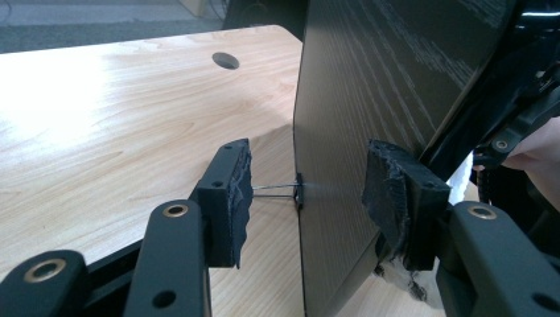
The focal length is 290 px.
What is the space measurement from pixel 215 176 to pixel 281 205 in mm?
272

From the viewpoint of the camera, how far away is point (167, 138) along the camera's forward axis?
0.35 meters

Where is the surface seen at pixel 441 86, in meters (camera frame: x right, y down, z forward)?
(0.046, -0.020, 0.081)

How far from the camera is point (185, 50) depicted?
0.48 metres

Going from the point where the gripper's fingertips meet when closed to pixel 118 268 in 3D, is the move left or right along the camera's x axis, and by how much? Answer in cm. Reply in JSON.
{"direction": "left", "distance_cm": 4.8}

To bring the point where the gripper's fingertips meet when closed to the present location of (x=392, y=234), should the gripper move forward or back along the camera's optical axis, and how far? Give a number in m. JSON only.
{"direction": "back", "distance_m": 0.029}

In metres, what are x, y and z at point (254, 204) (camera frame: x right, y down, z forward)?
(-0.030, 0.053, 0.335)

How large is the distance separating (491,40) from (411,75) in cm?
3.4

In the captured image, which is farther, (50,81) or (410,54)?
(50,81)

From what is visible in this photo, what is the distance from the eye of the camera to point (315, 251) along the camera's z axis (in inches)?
9.96

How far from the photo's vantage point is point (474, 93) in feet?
0.23

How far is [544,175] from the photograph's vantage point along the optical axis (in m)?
0.25

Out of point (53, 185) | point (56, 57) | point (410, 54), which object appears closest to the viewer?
point (410, 54)

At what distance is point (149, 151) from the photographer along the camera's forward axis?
327 millimetres

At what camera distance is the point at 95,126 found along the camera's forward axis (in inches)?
12.60

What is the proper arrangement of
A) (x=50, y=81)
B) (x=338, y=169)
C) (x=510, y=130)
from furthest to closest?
1. (x=50, y=81)
2. (x=338, y=169)
3. (x=510, y=130)

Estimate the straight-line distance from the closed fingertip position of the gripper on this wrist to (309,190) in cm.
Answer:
19.1

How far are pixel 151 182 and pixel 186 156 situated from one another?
5.5 centimetres

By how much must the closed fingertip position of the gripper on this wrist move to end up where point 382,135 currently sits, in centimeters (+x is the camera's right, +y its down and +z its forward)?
(3.6, -1.2, 1.6)

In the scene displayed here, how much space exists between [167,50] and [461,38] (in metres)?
0.47

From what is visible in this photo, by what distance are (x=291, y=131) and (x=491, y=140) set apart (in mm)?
309

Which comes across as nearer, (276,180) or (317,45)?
(317,45)

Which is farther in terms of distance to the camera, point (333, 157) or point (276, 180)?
point (276, 180)

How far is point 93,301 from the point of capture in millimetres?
58

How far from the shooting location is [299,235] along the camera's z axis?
0.33 m

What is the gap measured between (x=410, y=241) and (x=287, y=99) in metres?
0.44

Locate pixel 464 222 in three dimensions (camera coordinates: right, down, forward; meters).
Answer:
(0.042, 0.015, 0.065)
